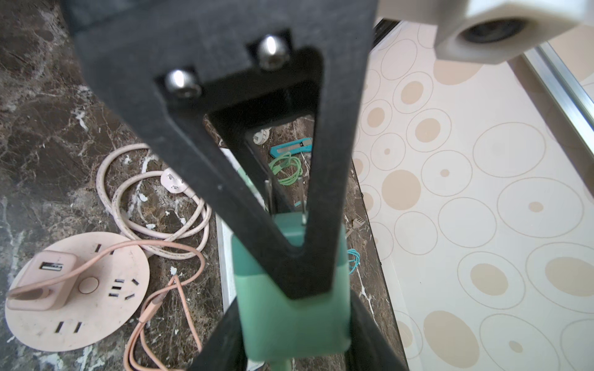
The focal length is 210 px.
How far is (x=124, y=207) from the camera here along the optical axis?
0.268 metres

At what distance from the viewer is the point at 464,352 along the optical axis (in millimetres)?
450

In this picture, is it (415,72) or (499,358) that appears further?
(415,72)

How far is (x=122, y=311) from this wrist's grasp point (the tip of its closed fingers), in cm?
22.9

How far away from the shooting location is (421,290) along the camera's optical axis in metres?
0.522

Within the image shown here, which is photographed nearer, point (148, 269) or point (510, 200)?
point (148, 269)

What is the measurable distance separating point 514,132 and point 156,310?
0.660 metres

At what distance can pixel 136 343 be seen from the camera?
0.765ft

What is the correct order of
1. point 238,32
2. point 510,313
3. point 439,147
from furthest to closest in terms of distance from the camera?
point 439,147 → point 510,313 → point 238,32

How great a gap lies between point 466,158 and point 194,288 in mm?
586

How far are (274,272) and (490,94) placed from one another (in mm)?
602

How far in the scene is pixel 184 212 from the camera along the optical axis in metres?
0.310

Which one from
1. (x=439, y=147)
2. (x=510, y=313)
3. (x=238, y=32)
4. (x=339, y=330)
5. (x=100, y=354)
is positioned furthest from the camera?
(x=439, y=147)

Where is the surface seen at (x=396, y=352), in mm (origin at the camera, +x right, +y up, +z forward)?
(233, -370, 486)

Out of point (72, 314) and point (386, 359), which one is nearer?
point (386, 359)

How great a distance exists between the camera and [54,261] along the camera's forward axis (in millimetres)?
172

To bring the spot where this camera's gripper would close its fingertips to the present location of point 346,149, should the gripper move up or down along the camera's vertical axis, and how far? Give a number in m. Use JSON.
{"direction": "up", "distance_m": 0.058}

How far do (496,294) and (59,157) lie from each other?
0.745 metres

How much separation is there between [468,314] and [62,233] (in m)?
0.700

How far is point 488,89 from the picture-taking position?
0.446 m

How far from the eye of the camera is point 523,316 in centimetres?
38.8

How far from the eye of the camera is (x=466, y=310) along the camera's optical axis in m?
0.453

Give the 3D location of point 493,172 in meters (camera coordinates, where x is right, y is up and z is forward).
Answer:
(0.410, 0.021, 0.433)

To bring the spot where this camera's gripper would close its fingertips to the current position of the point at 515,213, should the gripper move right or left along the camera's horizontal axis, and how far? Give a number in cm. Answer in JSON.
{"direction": "right", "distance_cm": 42.7}

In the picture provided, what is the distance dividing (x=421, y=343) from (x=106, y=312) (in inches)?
24.91

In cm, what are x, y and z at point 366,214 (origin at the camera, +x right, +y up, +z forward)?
(20.9, -8.7, 62.8)

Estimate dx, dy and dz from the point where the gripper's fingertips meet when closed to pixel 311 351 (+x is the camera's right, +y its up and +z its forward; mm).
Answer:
(6, -4, -22)
